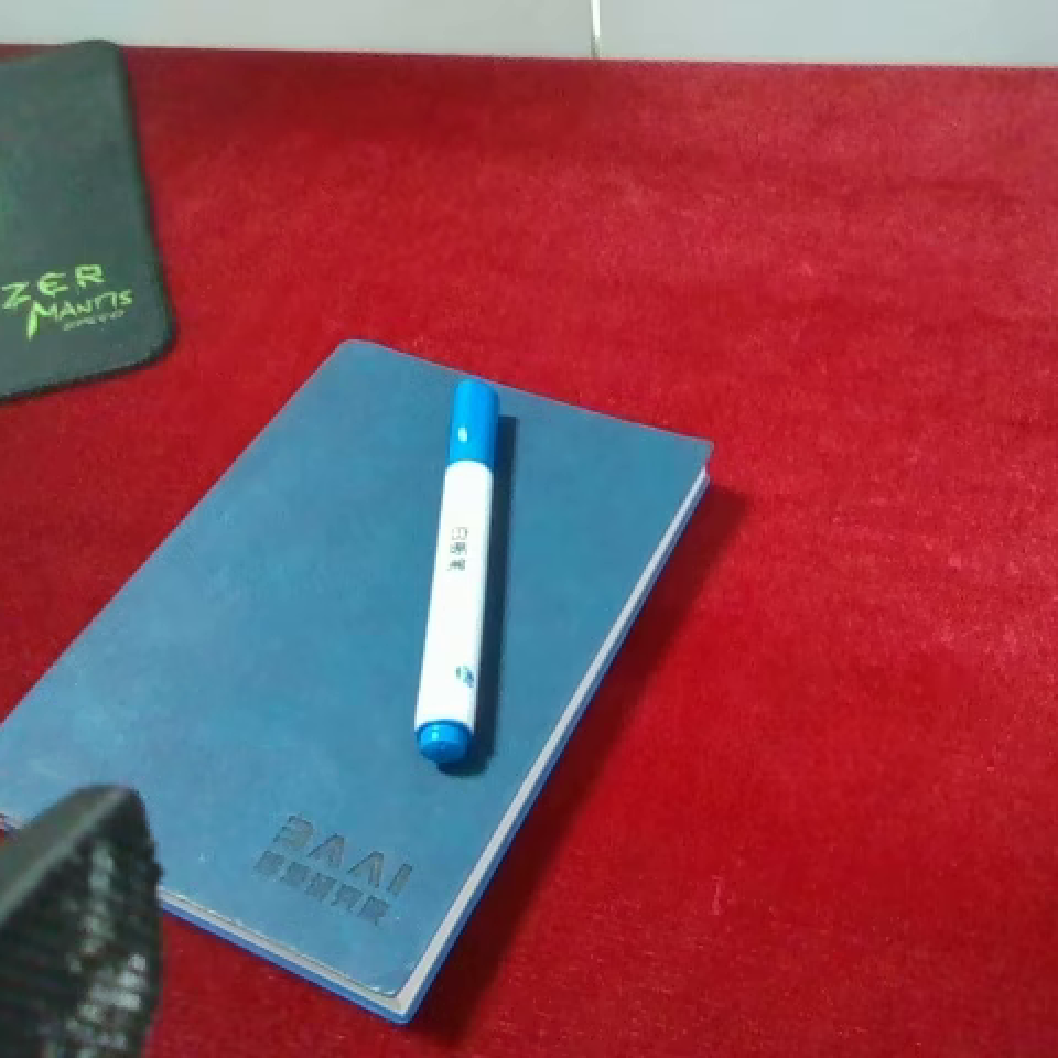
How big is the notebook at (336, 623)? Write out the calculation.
Real size ≈ 19.9 cm
Edges: (177, 913), (472, 378)
Size in pixels = √((472 - 177)² + (913 - 378)²) = 611 px
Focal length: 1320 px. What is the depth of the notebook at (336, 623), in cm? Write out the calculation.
Depth = focal length × real size / size in pixels = 1320 × 19.9 / 611 = 43.0 cm
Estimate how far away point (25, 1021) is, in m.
0.10
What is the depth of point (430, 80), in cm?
64.5
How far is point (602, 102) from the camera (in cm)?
62.9
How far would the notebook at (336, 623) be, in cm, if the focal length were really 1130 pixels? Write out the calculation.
Depth = focal length × real size / size in pixels = 1130 × 19.9 / 611 = 36.8 cm
